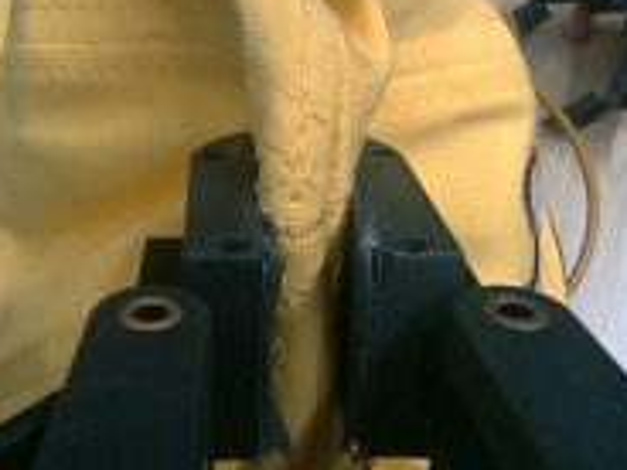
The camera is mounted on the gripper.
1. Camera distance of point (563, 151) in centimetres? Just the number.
53
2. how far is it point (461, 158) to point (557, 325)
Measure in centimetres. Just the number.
7
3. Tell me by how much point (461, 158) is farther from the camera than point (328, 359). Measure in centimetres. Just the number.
4
